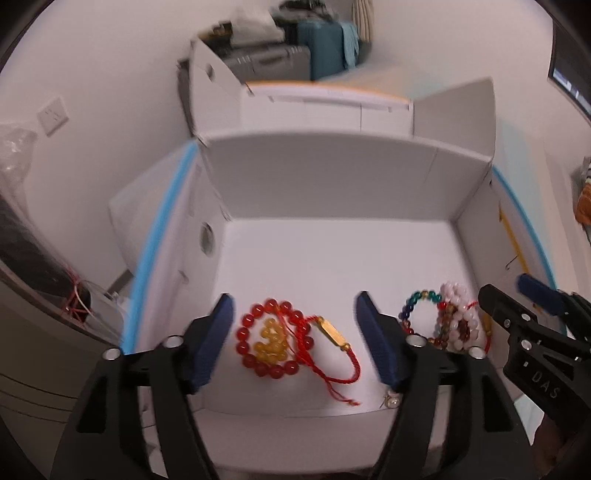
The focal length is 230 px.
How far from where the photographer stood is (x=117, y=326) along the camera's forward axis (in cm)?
61.7

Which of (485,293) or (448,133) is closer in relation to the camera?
(485,293)

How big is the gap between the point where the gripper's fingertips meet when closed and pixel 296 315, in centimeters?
8.2

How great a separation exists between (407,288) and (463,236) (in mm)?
133

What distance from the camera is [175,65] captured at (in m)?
0.523

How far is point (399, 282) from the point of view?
231mm

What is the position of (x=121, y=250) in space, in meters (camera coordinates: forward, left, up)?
(0.317, 0.304, -0.013)

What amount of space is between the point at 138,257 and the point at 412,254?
1.228 feet

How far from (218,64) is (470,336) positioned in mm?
438

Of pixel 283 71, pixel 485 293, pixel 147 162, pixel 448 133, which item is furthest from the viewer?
pixel 147 162

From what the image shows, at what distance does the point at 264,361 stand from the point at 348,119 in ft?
1.345

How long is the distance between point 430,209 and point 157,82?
0.849 meters

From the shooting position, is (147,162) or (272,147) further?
(147,162)

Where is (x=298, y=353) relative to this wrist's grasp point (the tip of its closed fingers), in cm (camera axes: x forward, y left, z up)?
(5.8, -0.5, -6.5)

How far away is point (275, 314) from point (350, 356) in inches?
3.30

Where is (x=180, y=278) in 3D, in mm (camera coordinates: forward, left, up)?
(158, 86, -27)

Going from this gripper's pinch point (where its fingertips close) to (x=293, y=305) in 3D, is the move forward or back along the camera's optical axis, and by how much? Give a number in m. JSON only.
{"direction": "forward", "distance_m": 0.090}

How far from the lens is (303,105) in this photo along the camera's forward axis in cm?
36.4

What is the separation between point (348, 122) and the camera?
377 mm

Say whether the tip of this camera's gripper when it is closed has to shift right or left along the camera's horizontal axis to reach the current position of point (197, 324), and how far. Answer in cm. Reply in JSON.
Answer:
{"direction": "left", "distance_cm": 4.0}

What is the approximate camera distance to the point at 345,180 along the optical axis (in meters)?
0.228

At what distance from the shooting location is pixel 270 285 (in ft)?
0.765

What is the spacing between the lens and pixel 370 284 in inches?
9.11

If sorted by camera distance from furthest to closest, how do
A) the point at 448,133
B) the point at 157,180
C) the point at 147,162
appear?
1. the point at 147,162
2. the point at 157,180
3. the point at 448,133

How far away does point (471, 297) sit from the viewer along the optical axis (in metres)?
0.213

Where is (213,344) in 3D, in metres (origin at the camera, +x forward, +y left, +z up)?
(0.085, 0.034, -0.043)

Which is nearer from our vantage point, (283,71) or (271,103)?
(271,103)
